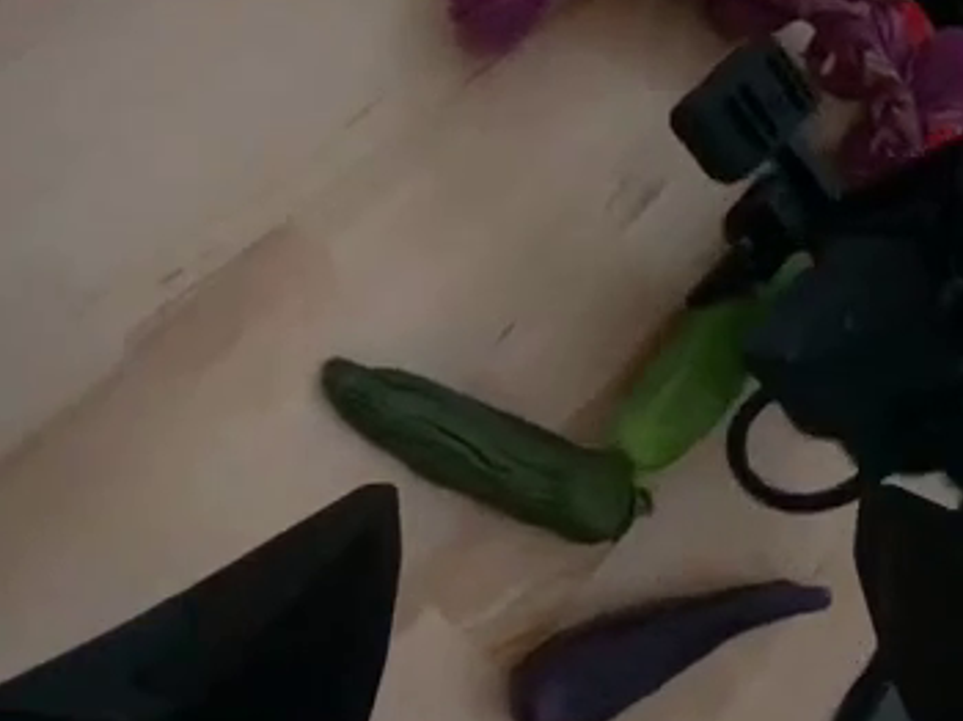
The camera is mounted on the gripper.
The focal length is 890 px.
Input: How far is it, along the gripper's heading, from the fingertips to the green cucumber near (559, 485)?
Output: 8.1 in more.
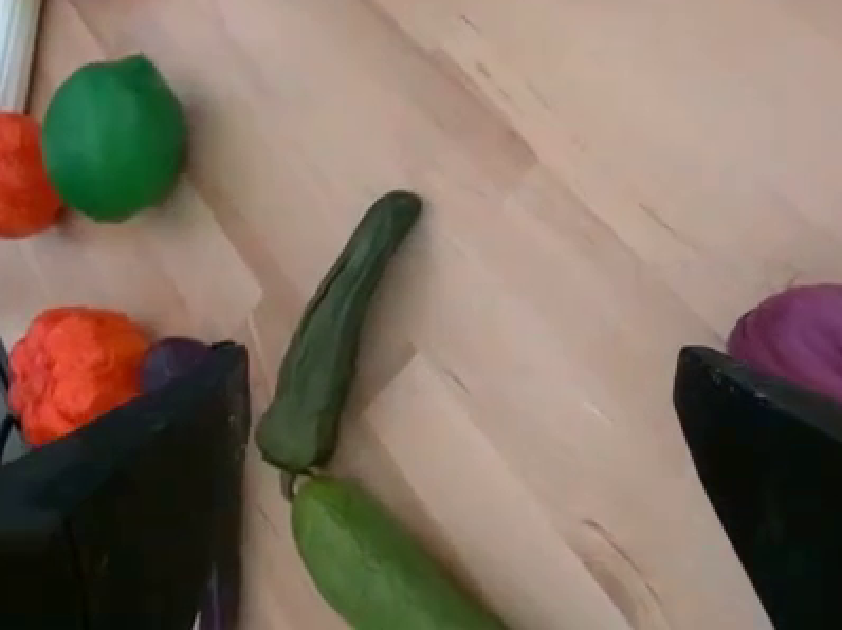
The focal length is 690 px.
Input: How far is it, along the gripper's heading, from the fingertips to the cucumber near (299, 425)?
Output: 5.8 in more.
